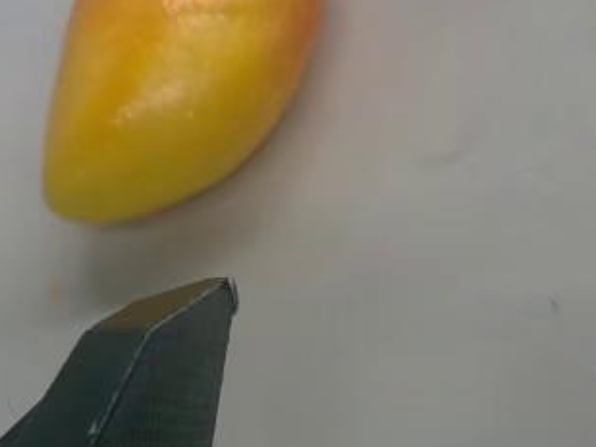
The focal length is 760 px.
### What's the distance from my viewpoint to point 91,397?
6.8 centimetres

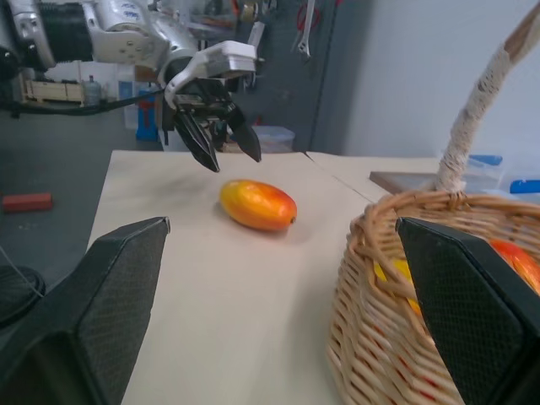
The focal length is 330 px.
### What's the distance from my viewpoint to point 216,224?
40.0 centimetres

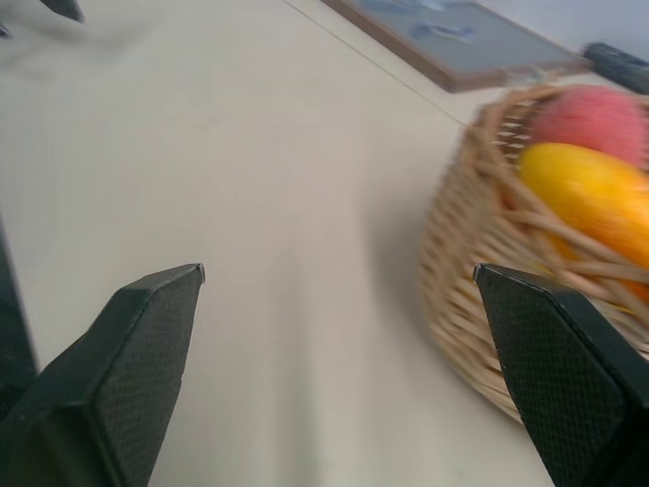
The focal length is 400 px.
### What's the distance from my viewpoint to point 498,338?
9.2 centimetres

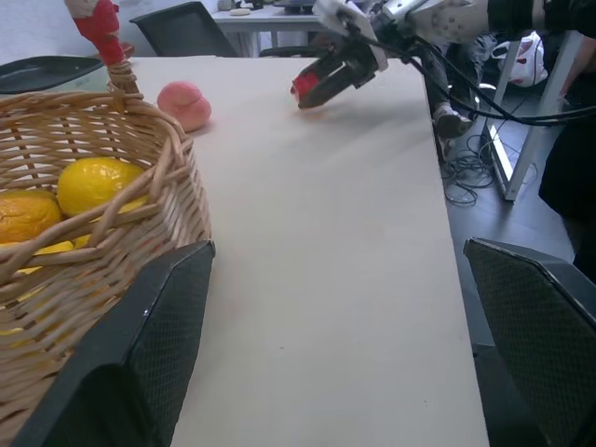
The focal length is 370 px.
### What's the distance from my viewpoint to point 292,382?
18.7 centimetres

